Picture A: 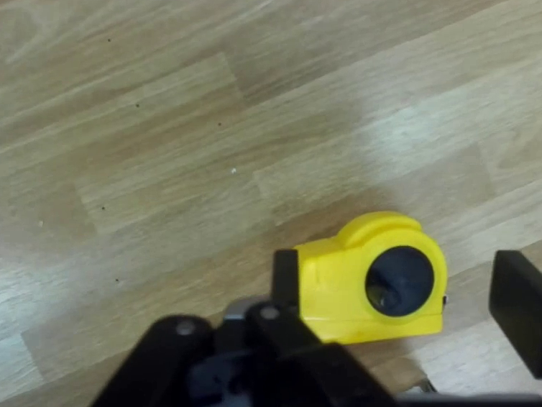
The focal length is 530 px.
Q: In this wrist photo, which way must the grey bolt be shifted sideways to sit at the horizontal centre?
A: right
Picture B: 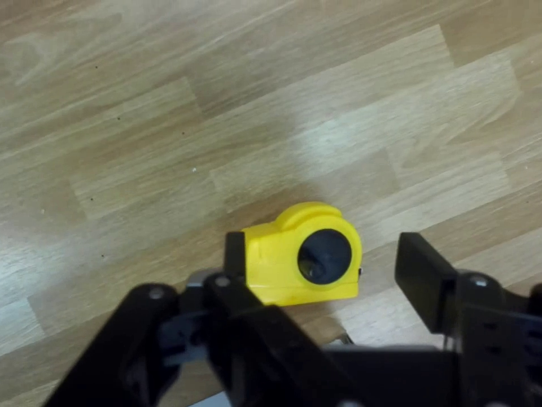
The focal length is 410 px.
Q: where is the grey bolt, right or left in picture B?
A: left
